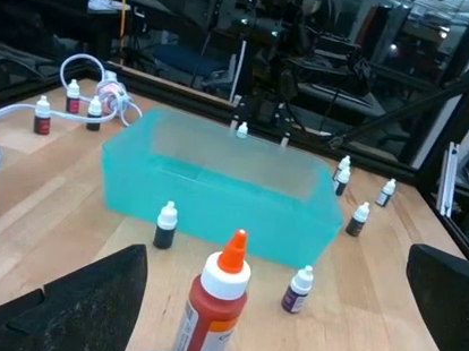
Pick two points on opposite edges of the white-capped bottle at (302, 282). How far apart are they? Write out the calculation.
True span ≈ 4.8 cm
Edges: (288, 311), (310, 266)
Span in the image = √((310 - 288)² + (311 - 266)²) = 50 px
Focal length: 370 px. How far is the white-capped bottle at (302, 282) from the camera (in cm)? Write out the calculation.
Depth = focal length · true span / span in the image = 370 · 4.8 / 50 = 35.5 cm
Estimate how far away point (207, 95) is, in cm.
86.3
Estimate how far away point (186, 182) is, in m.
0.35
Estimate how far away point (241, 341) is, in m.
0.29
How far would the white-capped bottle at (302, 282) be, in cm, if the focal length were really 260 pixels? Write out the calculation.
Depth = focal length · true span / span in the image = 260 · 4.8 / 50 = 25.0 cm
